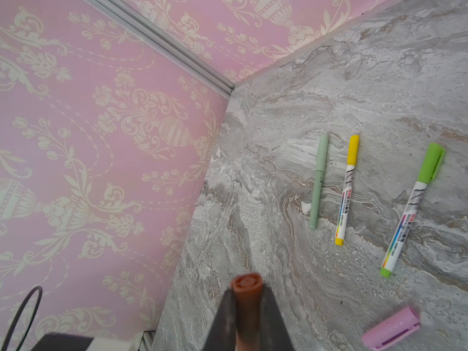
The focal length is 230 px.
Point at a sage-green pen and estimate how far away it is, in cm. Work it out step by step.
Location: (322, 153)
Edge pixels: (311, 229), (324, 133)
Span in pixels = sqrt((324 - 311)^2 + (229 - 133)^2) = 97 px
True span: about 13.8 cm
Distance from the camera = focal length * true span / span in pixels = 230 * 13.8 / 97 = 32.7 cm
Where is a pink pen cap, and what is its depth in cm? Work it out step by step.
Location: (388, 333)
Edge pixels: (367, 346), (417, 314)
Span in pixels = sqrt((417 - 367)^2 + (346 - 314)^2) = 59 px
True span: about 5.7 cm
Distance from the camera = focal length * true span / span in pixels = 230 * 5.7 / 59 = 22.2 cm
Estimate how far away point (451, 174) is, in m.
0.230
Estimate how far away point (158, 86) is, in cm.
66.0
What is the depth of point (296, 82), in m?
0.481
